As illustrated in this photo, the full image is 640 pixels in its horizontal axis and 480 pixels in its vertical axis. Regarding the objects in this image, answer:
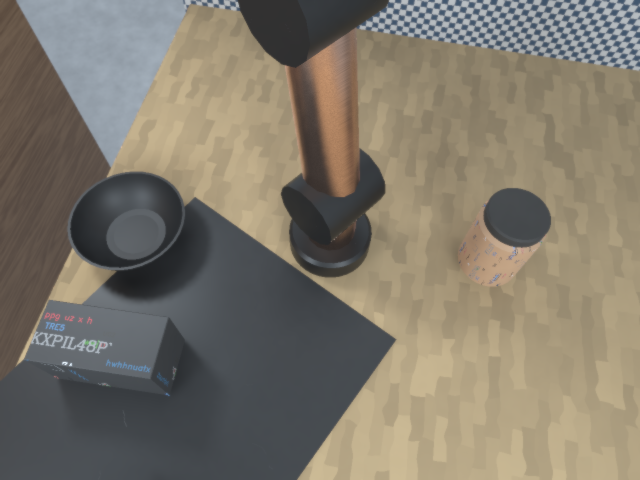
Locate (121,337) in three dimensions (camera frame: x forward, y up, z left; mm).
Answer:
(493, -94, 192)

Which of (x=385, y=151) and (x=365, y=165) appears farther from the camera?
(x=385, y=151)

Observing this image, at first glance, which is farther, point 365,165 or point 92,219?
point 92,219

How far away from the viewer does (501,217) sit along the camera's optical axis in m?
0.52

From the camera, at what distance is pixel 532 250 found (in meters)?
0.53

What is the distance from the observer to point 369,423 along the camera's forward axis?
533 millimetres

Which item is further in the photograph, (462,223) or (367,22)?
(367,22)

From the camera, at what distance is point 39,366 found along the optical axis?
50.0 cm

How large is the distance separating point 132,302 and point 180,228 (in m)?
0.10

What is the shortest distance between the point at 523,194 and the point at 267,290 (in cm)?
30.2

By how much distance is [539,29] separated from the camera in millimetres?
759

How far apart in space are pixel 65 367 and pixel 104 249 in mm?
169

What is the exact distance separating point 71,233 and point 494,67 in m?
0.64

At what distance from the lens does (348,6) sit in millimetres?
333

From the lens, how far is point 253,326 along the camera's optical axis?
579mm

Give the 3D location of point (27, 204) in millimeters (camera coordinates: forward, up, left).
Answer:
(1065, 74, 610)

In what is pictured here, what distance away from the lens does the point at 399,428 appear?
531 millimetres
